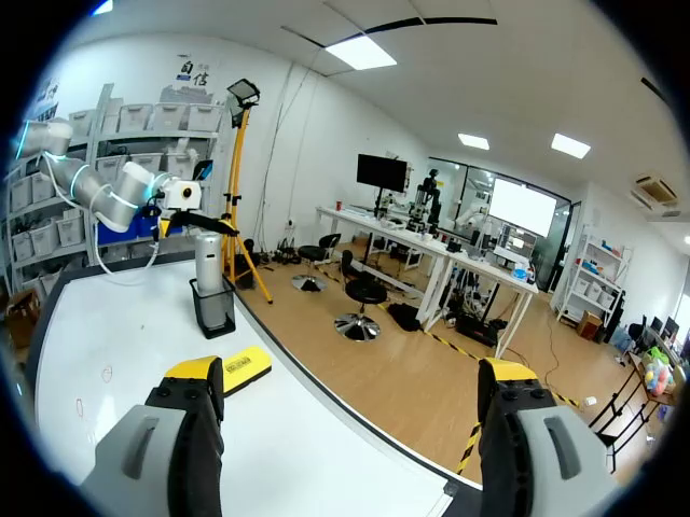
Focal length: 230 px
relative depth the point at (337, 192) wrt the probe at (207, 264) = 3.14 m
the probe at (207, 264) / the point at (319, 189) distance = 3.06 m
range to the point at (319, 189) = 3.19 m
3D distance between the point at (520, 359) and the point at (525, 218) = 1.36 m
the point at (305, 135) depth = 2.65 m
